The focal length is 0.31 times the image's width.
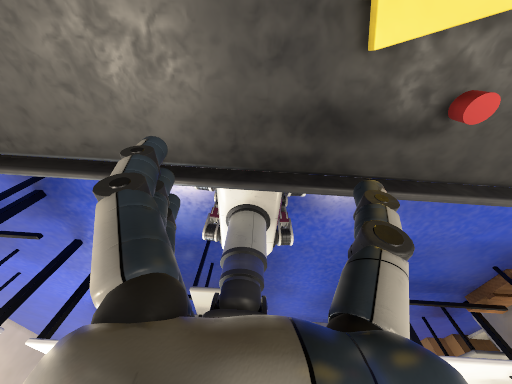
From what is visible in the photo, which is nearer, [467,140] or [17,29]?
[17,29]

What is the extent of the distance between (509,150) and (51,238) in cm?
298.4

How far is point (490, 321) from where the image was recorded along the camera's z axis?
222.3cm

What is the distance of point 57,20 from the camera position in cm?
26.9

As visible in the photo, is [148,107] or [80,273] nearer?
[148,107]

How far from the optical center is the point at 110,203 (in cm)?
6.1

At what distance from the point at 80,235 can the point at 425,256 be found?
3374mm

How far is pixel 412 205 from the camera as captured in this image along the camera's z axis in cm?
141.6

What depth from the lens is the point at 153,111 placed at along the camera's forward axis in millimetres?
339

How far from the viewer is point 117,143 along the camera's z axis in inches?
14.90

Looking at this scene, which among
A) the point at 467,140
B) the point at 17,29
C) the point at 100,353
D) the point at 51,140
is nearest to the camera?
the point at 100,353

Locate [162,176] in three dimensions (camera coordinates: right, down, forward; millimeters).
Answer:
(-63, -10, 122)

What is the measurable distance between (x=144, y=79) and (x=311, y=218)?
145.1cm

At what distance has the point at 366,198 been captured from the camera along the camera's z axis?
4.32 inches

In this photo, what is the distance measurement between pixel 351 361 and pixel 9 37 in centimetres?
54.4

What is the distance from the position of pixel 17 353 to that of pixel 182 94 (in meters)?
6.011

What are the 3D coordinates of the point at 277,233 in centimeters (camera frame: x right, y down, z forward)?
(11.4, 22.0, 96.3)

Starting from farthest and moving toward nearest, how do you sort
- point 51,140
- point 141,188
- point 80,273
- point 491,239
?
point 80,273, point 491,239, point 51,140, point 141,188

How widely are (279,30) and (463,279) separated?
304.1 cm

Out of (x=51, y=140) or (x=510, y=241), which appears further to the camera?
(x=510, y=241)

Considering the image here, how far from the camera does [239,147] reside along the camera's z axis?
374mm

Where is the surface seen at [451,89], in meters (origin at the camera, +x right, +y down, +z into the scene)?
(0.325, -0.171, 0.302)

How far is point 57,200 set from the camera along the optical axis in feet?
4.982
